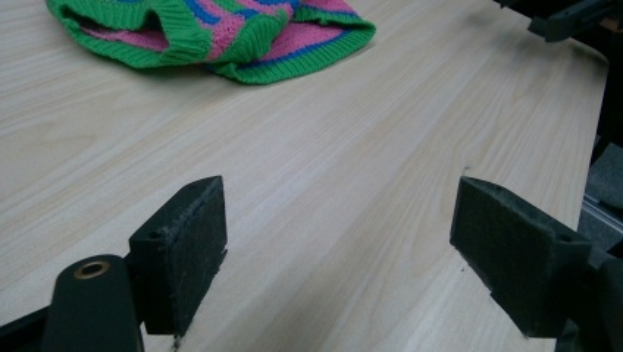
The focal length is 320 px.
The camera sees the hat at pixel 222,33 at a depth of 0.191 metres.
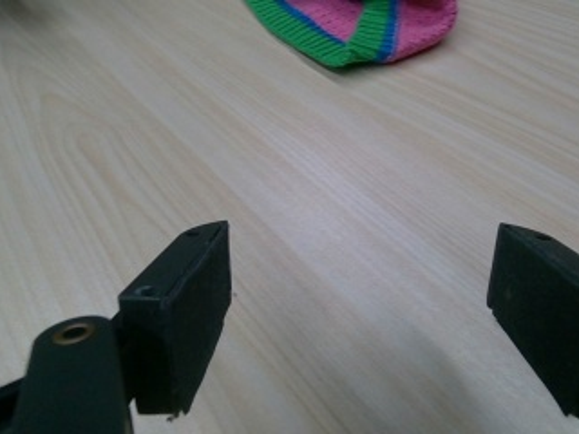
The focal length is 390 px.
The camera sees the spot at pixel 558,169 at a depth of 0.152 metres.
